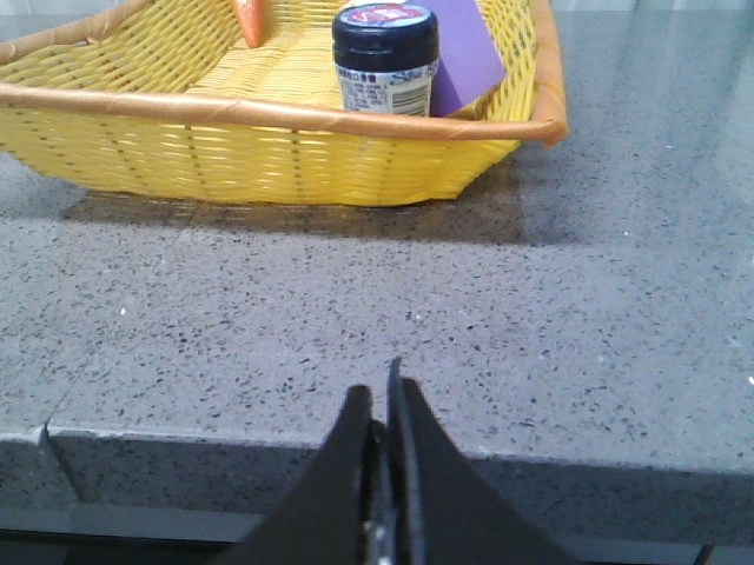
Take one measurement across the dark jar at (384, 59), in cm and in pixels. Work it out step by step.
True span ≈ 4.6 cm
Endpoints: (333, 59), (437, 59)
Span in the image = 437 - 333 = 104 px
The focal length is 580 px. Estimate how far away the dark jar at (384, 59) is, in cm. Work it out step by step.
Depth = focal length * true span / span in the image = 580 * 4.6 / 104 = 25.7 cm
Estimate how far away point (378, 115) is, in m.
0.227
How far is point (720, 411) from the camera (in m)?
0.182
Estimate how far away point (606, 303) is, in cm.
22.8
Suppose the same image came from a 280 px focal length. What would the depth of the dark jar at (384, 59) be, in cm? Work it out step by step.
Depth = focal length * true span / span in the image = 280 * 4.6 / 104 = 12.4 cm
